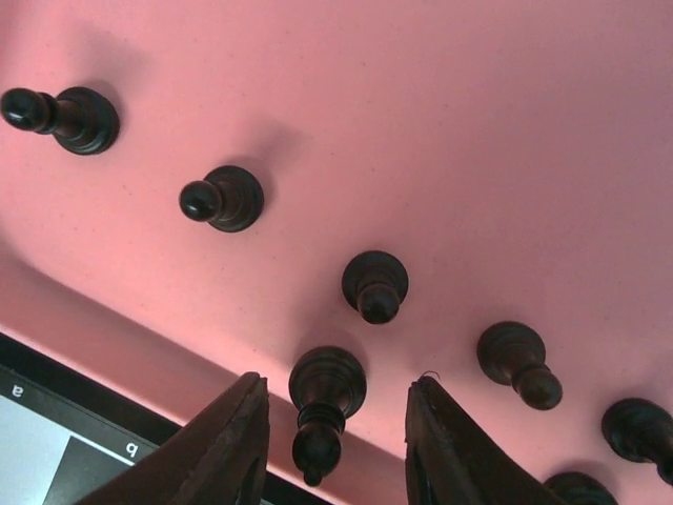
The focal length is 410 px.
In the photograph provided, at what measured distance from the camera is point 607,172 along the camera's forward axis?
0.092 metres

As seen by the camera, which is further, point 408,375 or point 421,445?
point 408,375

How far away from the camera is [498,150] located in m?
0.093

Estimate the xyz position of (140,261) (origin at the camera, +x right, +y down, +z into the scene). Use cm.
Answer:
(-5.1, 0.2, 10.6)

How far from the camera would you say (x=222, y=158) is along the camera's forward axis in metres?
0.099

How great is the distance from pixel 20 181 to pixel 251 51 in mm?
69

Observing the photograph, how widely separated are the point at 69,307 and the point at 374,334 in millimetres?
79

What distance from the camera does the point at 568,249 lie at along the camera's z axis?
0.315 feet

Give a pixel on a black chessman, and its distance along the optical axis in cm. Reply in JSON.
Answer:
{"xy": [327, 395], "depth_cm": 9.5}

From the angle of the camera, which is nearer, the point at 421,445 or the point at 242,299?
the point at 421,445

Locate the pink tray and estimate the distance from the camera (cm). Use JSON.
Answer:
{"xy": [473, 126], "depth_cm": 9.3}

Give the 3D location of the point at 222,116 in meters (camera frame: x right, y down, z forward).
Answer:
(-0.027, -0.032, 0.097)

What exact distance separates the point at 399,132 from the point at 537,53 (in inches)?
1.34

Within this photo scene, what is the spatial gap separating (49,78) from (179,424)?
0.294 ft

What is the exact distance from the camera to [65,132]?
89 millimetres

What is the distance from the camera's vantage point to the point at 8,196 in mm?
105

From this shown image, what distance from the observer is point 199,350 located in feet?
0.357

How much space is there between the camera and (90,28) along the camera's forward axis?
0.096 m
